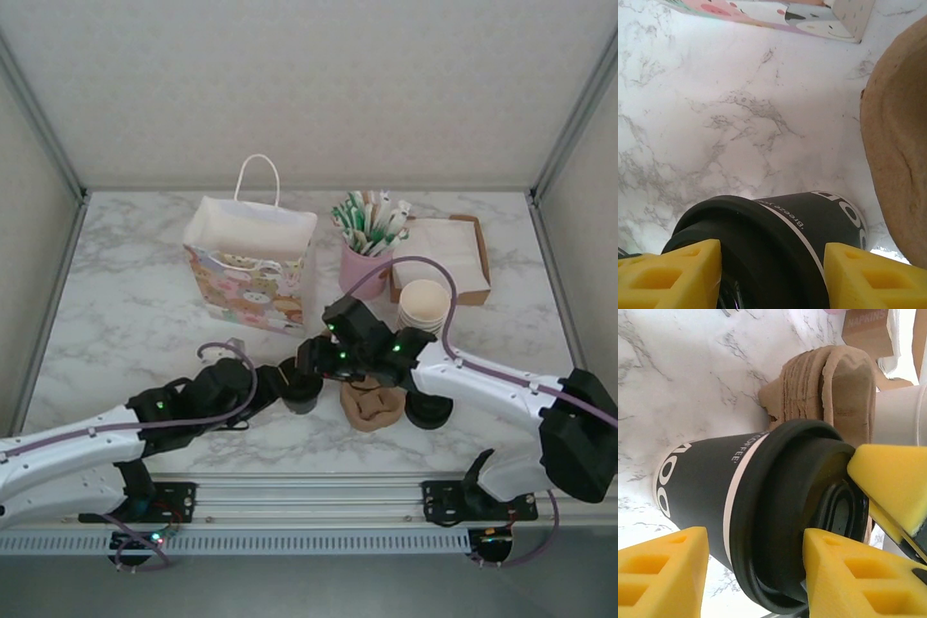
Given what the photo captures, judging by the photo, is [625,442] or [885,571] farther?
[625,442]

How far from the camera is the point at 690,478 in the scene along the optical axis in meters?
0.125

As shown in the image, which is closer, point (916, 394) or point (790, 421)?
point (790, 421)

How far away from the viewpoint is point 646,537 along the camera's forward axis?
0.168 metres

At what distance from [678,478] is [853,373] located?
0.179 m

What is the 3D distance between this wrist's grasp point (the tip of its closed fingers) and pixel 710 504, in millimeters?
26

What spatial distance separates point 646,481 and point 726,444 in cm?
7.6

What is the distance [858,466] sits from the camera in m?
0.111

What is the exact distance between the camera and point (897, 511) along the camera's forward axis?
0.095 meters

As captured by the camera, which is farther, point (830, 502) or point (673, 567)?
point (830, 502)

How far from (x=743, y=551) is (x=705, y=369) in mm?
153

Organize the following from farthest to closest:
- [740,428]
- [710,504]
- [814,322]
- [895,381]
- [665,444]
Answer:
[895,381], [814,322], [740,428], [665,444], [710,504]

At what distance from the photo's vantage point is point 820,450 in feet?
0.323

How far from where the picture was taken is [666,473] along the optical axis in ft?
0.494

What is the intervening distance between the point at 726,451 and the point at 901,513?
0.250ft

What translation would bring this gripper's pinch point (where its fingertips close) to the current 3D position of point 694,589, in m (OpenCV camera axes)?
(-0.018, 0.011, -0.016)

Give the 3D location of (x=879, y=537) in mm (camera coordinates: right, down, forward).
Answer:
(242, 170, 591)

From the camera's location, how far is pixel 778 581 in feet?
0.302

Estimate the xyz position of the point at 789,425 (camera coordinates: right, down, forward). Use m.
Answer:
(0.007, -0.015, 0.103)

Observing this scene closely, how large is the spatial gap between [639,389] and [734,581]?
0.189 metres

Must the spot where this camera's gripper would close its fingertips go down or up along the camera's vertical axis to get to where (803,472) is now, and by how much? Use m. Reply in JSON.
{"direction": "up", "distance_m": 0.026}

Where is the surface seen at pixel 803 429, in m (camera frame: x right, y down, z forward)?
(0.013, -0.014, 0.106)

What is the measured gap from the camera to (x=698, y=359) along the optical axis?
0.611 ft

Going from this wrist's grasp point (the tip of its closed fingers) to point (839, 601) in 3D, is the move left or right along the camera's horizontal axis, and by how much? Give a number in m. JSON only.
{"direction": "right", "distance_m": 0.022}

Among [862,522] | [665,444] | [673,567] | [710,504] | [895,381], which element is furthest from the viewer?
[895,381]

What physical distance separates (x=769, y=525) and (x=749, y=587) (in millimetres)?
25

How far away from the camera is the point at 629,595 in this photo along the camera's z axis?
56 millimetres
